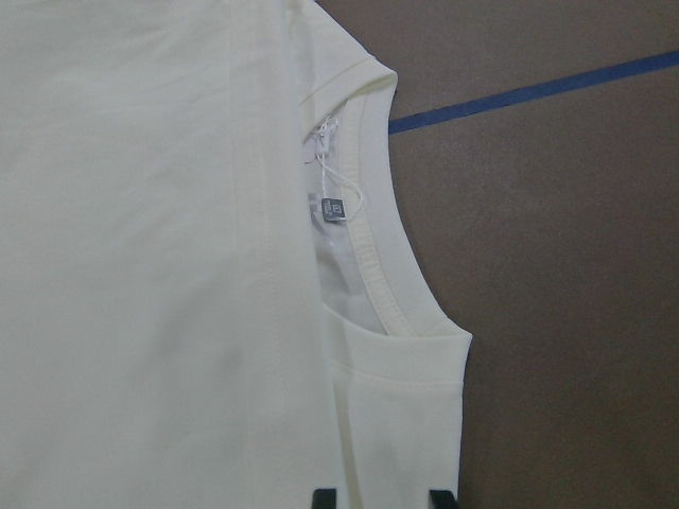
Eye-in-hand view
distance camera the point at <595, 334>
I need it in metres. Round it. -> 0.22 metres or so.
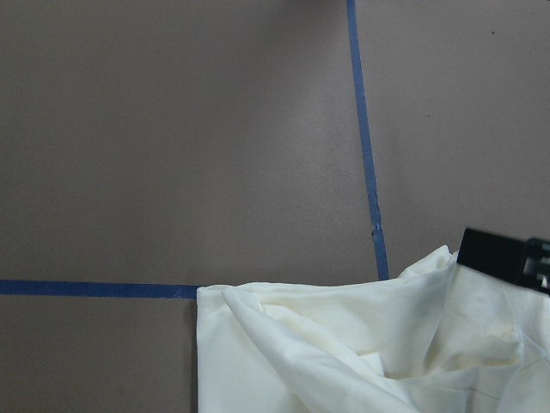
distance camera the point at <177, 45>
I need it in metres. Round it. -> 0.38 metres or so.
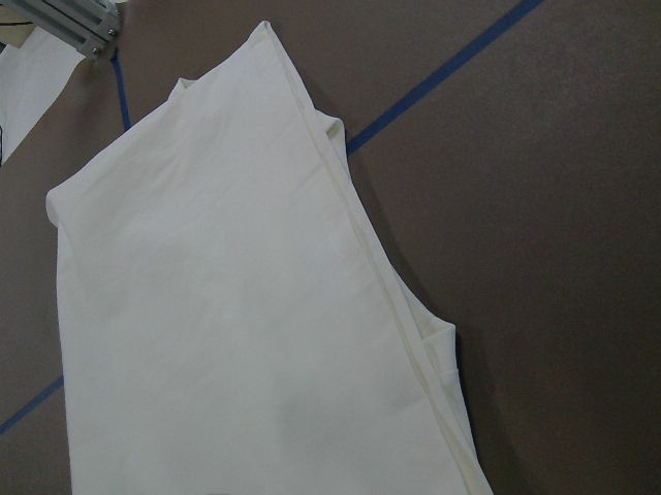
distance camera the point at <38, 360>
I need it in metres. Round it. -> 0.49 metres or so.
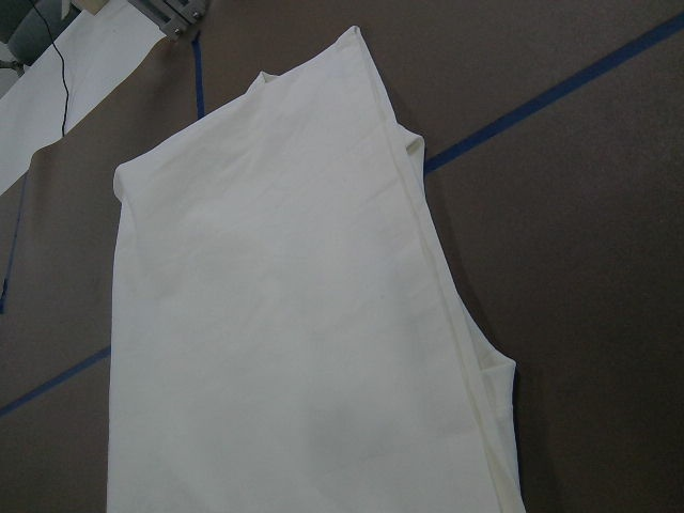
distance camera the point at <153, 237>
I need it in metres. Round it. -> 0.50 metres or so.
